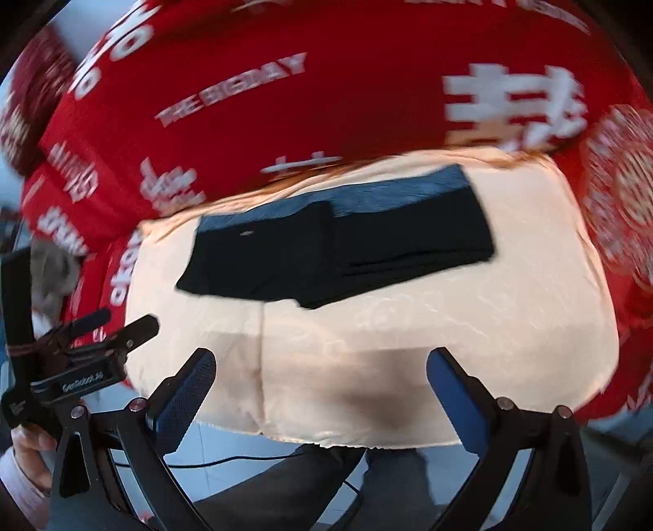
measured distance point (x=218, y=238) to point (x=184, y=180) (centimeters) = 16.8
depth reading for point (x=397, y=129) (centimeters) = 36.4
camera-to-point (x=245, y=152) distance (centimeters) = 43.0
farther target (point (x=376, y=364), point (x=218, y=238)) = point (x=218, y=238)
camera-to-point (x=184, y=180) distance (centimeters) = 48.0
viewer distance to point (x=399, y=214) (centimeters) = 35.1
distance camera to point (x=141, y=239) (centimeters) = 65.0
